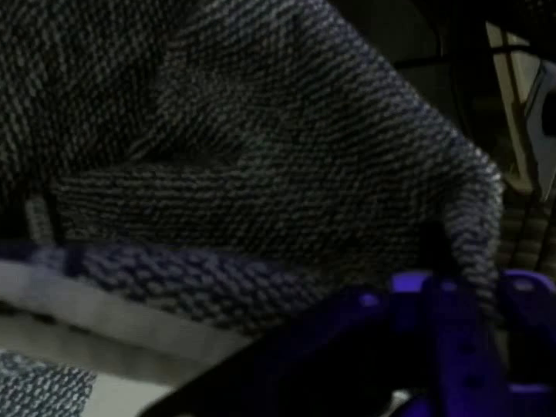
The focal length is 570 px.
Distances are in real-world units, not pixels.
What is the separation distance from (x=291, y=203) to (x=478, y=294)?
0.078 m

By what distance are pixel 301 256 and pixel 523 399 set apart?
105mm

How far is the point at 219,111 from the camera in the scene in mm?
198

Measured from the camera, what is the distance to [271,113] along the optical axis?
0.193 metres

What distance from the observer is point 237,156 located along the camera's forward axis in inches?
7.57

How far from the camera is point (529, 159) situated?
2282 millimetres

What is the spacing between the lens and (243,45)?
0.189 m

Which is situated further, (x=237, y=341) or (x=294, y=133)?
(x=294, y=133)

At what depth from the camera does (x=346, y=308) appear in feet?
0.379

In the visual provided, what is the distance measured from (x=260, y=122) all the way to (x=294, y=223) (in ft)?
0.119

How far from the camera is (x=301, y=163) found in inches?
7.50

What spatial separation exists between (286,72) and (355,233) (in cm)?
5.9

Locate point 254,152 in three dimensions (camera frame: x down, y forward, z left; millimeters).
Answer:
(-19, 192, 8)

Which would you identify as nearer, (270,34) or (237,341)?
(237,341)

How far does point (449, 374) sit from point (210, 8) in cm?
14.2

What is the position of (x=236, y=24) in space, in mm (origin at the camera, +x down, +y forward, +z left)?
(-60, 187, 13)

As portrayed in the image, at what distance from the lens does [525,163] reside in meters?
2.311

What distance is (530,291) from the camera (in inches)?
4.70

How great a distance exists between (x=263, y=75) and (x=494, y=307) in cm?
11.0

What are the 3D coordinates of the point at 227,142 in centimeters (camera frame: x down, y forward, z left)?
(-2.3, 19.7, 1.7)
